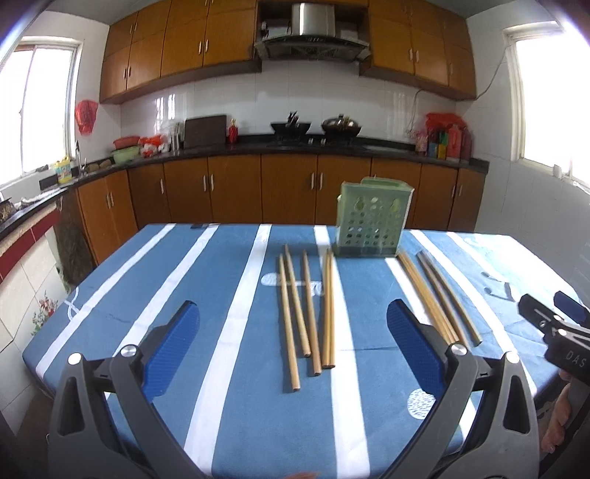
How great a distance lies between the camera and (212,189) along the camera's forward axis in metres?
1.529

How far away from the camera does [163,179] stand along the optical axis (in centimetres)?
148.2

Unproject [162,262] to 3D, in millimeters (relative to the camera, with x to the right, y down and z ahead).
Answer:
(-258, 44, 389)

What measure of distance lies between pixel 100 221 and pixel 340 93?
2229mm

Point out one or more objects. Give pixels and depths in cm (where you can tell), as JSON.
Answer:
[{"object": "blue-and-white striped cloth", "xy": [236, 294], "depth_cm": 32.4}, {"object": "range hood", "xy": [313, 29]}, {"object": "green perforated utensil holder", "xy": [372, 217], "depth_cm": 39.1}, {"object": "tabletop", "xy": [177, 279], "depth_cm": 34.6}]

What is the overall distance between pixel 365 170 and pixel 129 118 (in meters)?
2.479

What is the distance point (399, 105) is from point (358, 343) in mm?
2243

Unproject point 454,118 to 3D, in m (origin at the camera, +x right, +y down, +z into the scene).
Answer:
(1.553, -1.179, 1.543)

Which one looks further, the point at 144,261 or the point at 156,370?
the point at 144,261

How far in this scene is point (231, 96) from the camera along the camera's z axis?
171.8cm

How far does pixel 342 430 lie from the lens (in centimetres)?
14.7

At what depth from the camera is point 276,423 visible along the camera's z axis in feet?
0.511

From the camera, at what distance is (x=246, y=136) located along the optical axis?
1872mm

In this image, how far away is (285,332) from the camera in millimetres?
263

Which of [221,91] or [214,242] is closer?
[214,242]

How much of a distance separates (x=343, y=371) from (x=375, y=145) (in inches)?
83.06

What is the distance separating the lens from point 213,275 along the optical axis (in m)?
0.367

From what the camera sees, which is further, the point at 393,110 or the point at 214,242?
the point at 393,110
